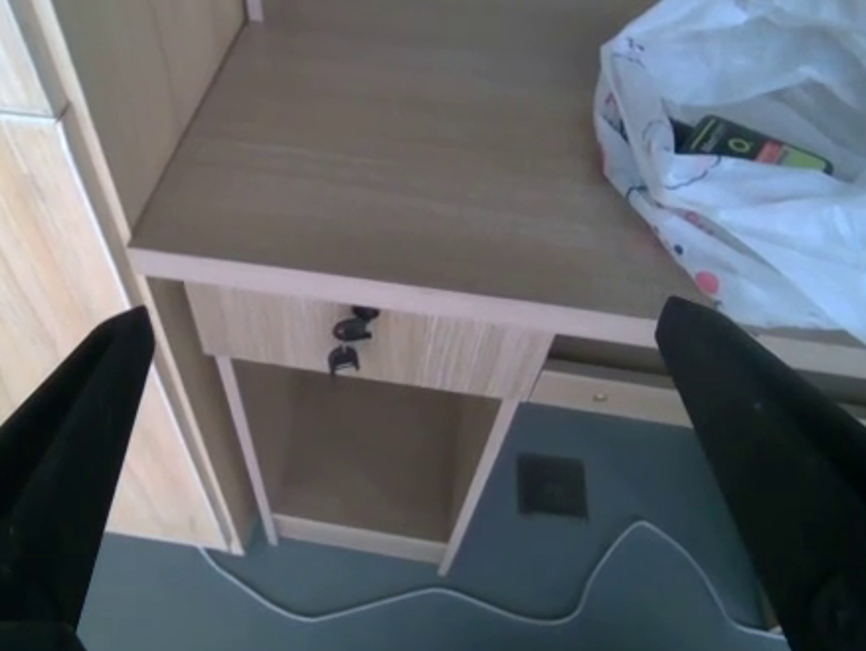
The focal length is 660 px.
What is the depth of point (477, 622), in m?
0.98
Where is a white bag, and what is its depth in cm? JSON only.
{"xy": [819, 250], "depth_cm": 39.5}
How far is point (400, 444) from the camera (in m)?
0.99
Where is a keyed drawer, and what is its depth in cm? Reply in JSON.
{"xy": [441, 353], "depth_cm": 53.0}
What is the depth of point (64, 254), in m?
0.48
